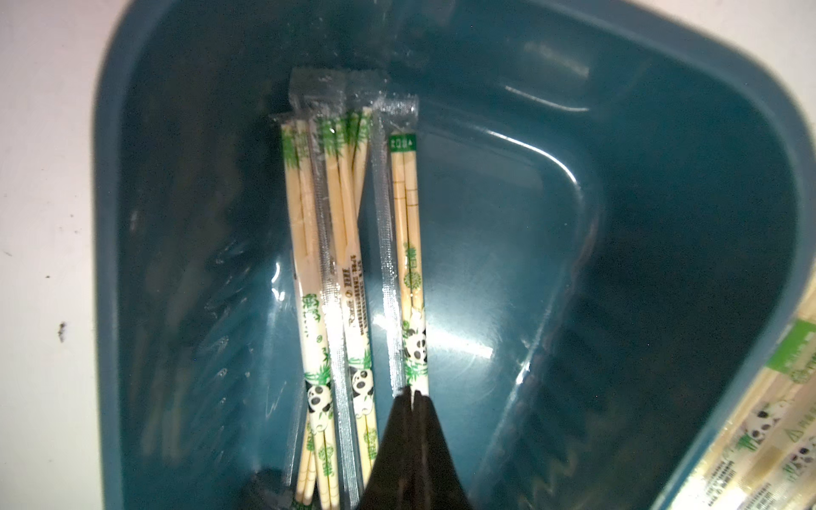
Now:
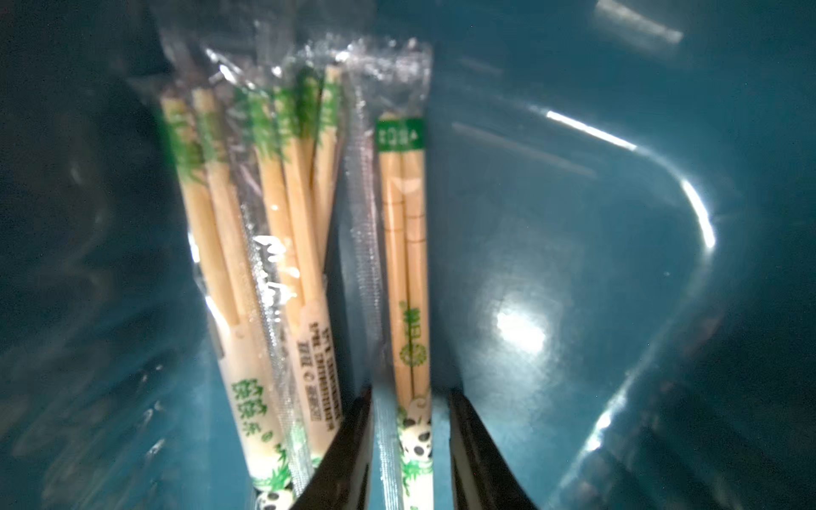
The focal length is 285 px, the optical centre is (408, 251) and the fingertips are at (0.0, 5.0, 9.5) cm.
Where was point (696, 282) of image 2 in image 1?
[581, 227]
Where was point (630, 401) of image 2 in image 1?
[553, 312]
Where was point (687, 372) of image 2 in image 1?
[581, 284]
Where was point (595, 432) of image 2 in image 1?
[534, 338]
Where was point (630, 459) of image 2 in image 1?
[554, 349]
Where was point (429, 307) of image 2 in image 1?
[421, 248]
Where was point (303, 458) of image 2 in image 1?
[341, 357]
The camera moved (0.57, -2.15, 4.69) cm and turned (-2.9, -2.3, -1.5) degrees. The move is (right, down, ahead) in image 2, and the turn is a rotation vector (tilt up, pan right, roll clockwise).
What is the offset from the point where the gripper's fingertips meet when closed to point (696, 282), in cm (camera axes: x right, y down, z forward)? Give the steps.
In image 1: (581, 227)
Lens distortion: small
With the camera's turn undone = (581, 227) rotated by (2.9, 2.3, 1.5) degrees = (599, 216)
Disparity in x = 599 - 696 = -97 px
Pixels from centre = 599 - 408 = 191 px
Depth = (focal length · move right - pixels from centre · move ahead) / disparity = (285 · 0.57 - 191 · 4.69) / (-97) = (162.45 - 895.79) / (-97) = -733.34 / (-97) = 7.6 cm
Right of the camera = (x - centre x) · depth / focal length = (696 - 408) · 7.6 / 285 = 7.7 cm
Down from the camera = (y - centre y) · depth / focal length = (282 - 251) · 7.6 / 285 = 0.8 cm
Offset = (right, down, depth) - fingertips = (7.7, 0.8, 7.6) - (0.0, 5.0, 9.5) = (7.7, -4.2, -1.9) cm
Between the fingers? no
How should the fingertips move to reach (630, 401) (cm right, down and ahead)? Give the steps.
In image 1: (553, 312)
Lens distortion: small
With the camera's turn undone = (553, 312) rotated by (2.9, 2.3, 1.5) degrees = (565, 302)
Disparity in y = 302 - 401 = -99 px
Pixels from centre = 302 - 251 = 51 px
Depth = (focal length · move down - pixels from centre · move ahead) / disparity = (285 · (-2.15) - 51 · 4.69) / (-99) = (-612.75 - 239.19) / (-99) = -851.94 / (-99) = 8.6 cm
Right of the camera ≈ 6.7 cm
Down from the camera ≈ 4.3 cm
Offset = (right, down, depth) - fingertips = (6.7, 4.3, 8.6) - (0.0, 5.0, 9.5) = (6.7, -0.7, -0.9) cm
Between the fingers? no
